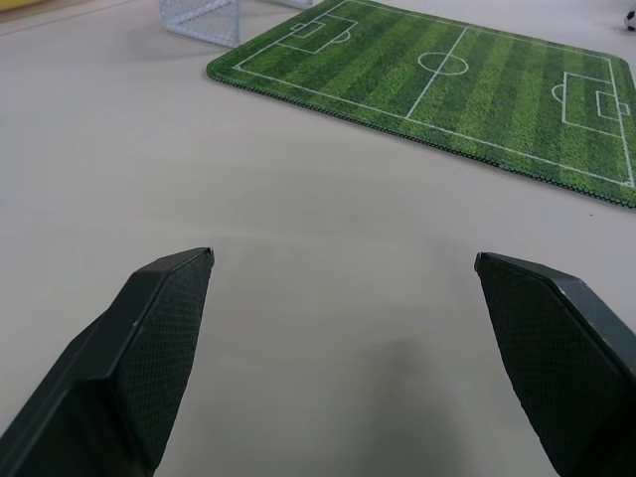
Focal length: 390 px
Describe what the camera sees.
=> A light-coloured tabletop has a green mat printed like a soccer field lying on it, with a small white goal near its far left side. A small black-and-white ball is partly visible at the upper right, and part of something yellow shows at the upper left corner. Two dark gripper fingers reach in from the lower left and right.
Given 7.6 in, is the spot at pixel (x=186, y=39) nearer the camera than that? Yes or no?
=> No
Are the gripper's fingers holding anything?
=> No, nothing is between them.
Can you measure the spot at pixel (x=610, y=314) to the mat at (x=448, y=84)?
=> 7.4 in
